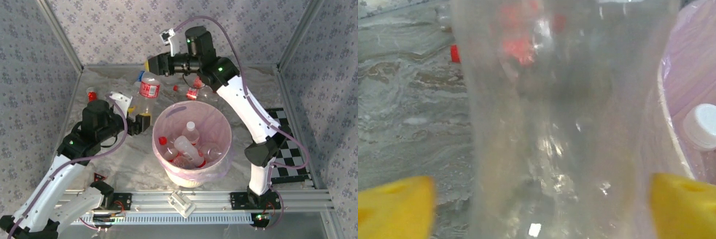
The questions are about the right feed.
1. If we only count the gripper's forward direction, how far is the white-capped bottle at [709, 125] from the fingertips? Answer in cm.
roughly 11.1 cm
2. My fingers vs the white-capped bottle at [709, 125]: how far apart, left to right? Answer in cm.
right: 12.8 cm
